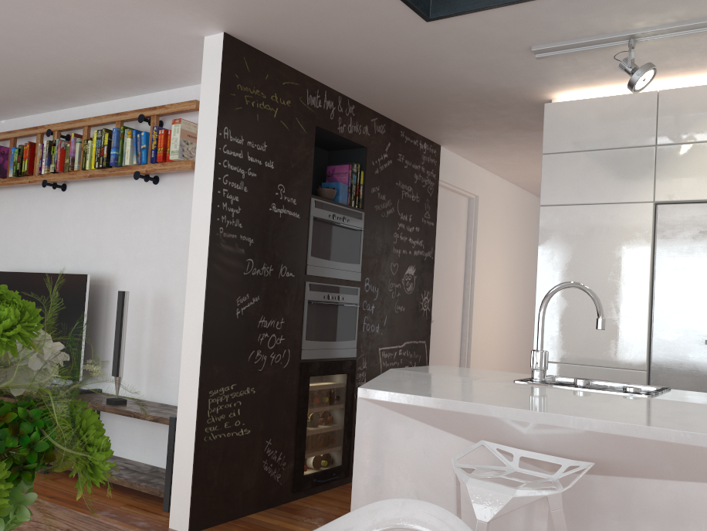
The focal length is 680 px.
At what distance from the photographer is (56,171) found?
4.84 metres

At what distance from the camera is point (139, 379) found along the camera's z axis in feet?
14.6

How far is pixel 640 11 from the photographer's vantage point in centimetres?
297

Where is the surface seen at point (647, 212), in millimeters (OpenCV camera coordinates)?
(1603, -290, 3725)

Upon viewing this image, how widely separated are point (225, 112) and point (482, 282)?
346 cm

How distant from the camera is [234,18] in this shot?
333 cm

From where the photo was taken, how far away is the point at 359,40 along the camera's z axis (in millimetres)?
3497

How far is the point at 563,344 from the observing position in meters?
3.91

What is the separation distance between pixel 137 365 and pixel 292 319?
1.20 m

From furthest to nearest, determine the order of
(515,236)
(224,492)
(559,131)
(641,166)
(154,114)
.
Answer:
1. (515,236)
2. (154,114)
3. (559,131)
4. (641,166)
5. (224,492)

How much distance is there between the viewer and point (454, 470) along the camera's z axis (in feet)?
6.39

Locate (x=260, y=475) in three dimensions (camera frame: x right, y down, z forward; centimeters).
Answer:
(-51, 116, 377)

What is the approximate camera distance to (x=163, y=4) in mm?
3217

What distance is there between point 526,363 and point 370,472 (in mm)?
5293

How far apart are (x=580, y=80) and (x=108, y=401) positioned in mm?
3352

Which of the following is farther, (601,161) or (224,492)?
(601,161)

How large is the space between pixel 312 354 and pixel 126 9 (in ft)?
6.95

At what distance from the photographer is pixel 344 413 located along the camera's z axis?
4427 millimetres

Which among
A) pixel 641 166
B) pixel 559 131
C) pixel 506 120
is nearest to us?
pixel 641 166

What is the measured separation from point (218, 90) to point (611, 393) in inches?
92.4

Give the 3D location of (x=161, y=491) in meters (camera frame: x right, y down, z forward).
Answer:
(-1.05, 1.24, 3.75)

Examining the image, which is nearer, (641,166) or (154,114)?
(641,166)

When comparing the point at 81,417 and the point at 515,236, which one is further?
the point at 515,236
